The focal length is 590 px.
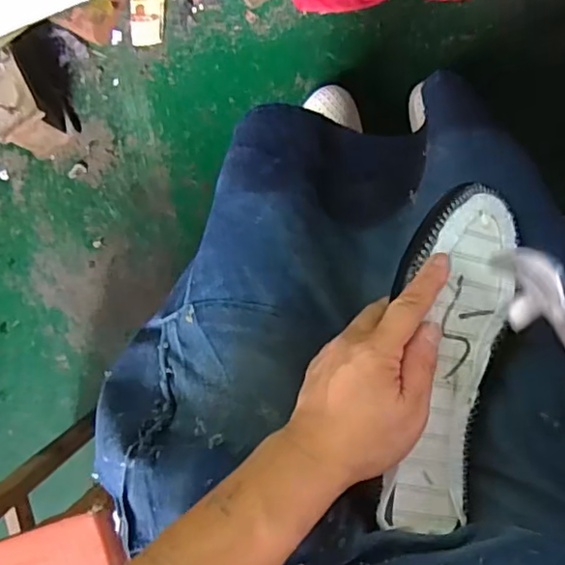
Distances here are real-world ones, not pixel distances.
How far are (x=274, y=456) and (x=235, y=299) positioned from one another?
0.516 feet

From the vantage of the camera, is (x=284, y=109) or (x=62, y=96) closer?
(x=284, y=109)

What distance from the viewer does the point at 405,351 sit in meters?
0.370

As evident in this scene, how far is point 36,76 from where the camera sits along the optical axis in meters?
1.099

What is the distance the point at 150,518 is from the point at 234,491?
0.364 ft

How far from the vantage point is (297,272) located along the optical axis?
49.2 centimetres

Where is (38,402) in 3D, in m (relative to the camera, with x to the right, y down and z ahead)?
(-0.453, 0.223, 1.116)

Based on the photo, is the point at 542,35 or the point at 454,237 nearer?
the point at 454,237

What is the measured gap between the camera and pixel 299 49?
105.7cm

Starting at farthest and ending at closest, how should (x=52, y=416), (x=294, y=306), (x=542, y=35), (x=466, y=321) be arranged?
(x=52, y=416), (x=542, y=35), (x=294, y=306), (x=466, y=321)

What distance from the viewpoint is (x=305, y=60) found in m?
1.050

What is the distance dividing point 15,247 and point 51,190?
0.132 m

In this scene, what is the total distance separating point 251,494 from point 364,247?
27.2 centimetres

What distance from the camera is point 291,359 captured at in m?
0.463

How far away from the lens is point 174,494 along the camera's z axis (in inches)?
16.53

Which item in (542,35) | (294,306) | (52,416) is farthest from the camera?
(52,416)

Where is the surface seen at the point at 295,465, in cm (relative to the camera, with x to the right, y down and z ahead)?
(0.8, 10.9, 34.9)

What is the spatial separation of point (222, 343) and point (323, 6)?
2.606ft

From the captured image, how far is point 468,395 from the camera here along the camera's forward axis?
396mm

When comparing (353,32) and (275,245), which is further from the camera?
(353,32)

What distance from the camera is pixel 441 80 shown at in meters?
0.497

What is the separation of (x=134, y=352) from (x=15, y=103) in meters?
0.691

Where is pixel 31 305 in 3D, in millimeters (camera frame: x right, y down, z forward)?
(-477, 45, 1154)
